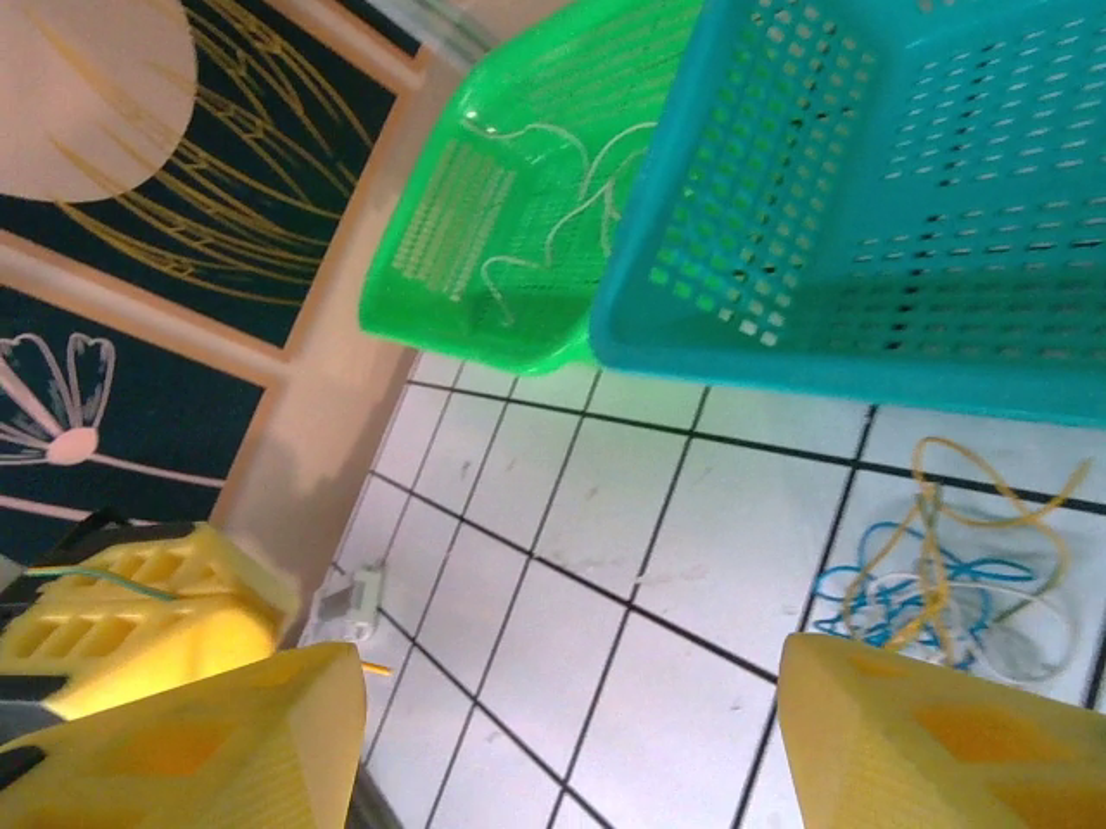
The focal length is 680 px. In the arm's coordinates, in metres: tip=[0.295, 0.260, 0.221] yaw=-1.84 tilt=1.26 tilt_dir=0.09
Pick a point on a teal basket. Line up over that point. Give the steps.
Teal basket: pixel (866, 215)
Where the gripper would land: (1075, 808)
Gap right in the image ≈ 0.018 m (measured parallel to the ground, though from here the point appears left of the landing spot)
Gap up in the image ≈ 0.254 m
Image right, in the arm's axes = (cos(yaw), sin(yaw)) = (cos(-1.84), sin(-1.84)) = (-0.266, -0.964)
Image up, in the arm's axes = (-sin(yaw), cos(yaw)) = (0.964, -0.266)
Move = gap right * image right + gap up * image up = 0.018 * (-0.266, -0.964) + 0.254 * (0.964, -0.266) = (0.240, -0.085) m
Goal = tip + move = (0.295, 0.260) + (0.240, -0.085) = (0.535, 0.175) m
Distance to move = sqrt(0.240^2 + (-0.085)^2) = 0.255 m
Lined up before moving (within 0.02 m)? 0.255 >= 0.02, so no
